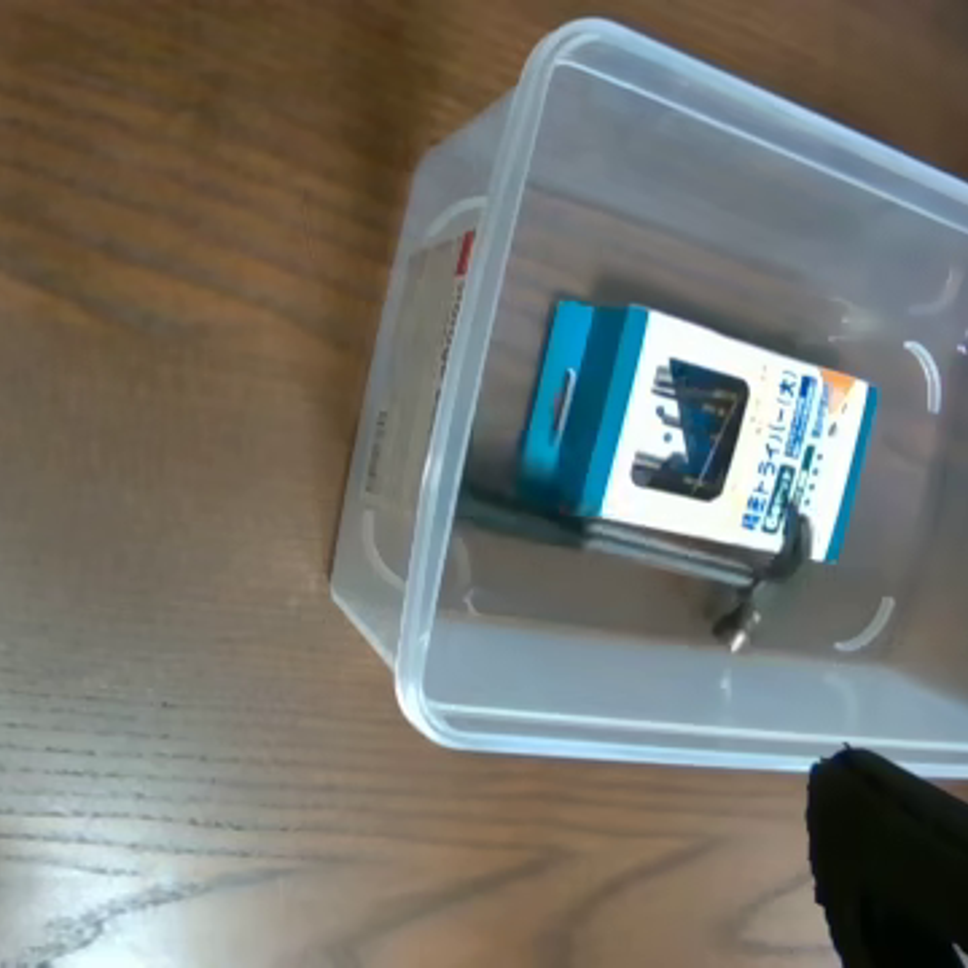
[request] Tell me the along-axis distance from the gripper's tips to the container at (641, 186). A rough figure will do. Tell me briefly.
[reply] 264 millimeters.
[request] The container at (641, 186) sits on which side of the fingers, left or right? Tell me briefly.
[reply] Pretty sure it's right.
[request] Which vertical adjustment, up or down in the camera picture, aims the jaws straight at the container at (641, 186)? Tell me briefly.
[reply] It's up.
